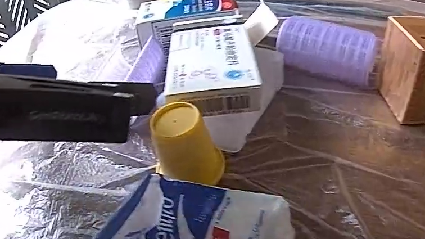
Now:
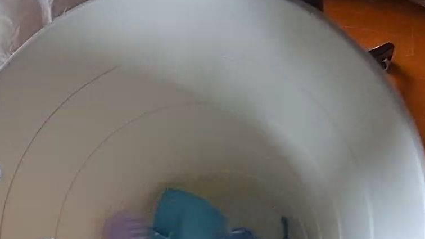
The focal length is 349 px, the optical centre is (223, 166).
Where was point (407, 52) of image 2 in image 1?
hidden
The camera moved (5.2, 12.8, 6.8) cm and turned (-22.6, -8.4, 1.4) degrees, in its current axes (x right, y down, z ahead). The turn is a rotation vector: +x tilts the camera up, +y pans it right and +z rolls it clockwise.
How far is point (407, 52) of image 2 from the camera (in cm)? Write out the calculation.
Same point in image 1: hidden, so can't triangulate
Depth by eye ≈ 91.5 cm
